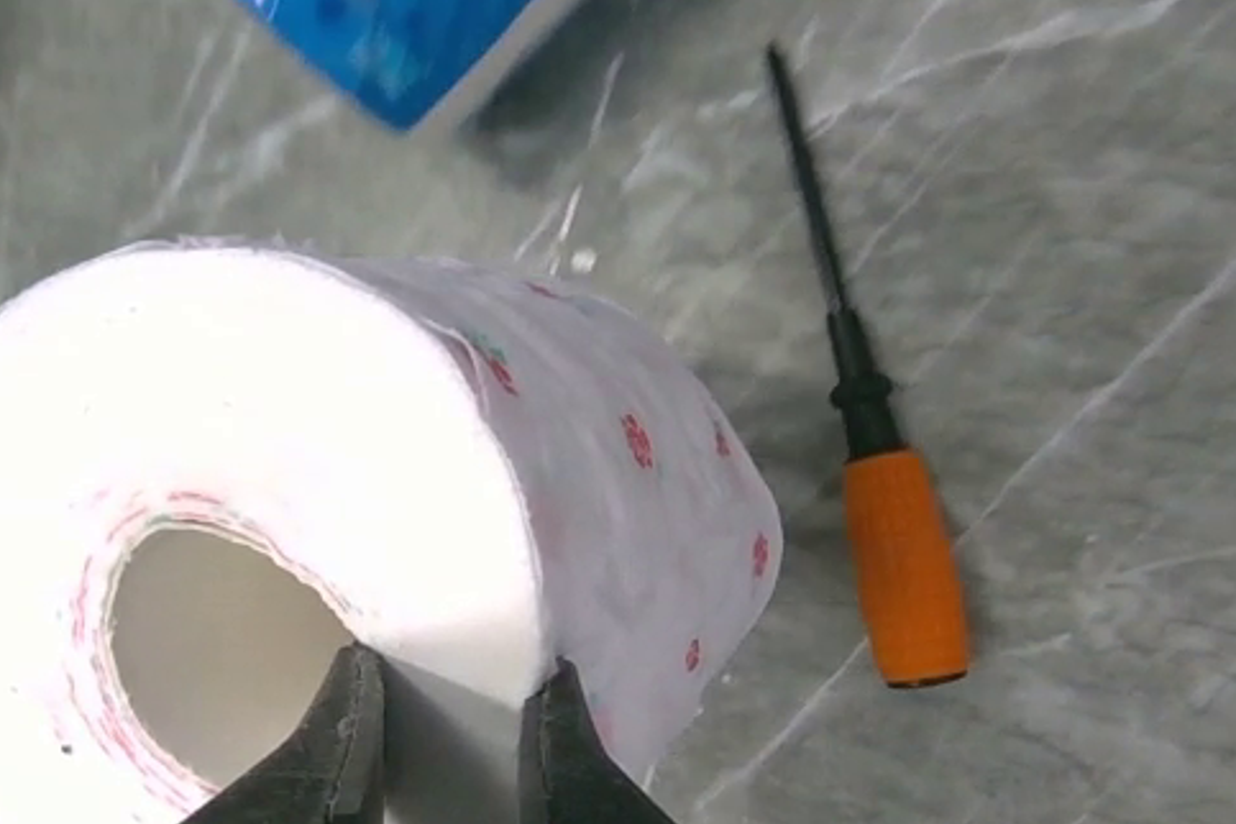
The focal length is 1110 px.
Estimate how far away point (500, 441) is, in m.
0.130
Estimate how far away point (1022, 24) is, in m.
0.298
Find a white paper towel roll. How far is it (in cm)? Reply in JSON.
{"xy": [275, 456], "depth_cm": 14.0}
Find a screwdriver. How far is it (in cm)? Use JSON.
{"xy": [891, 507], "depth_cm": 30.5}
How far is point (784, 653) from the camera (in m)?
0.334
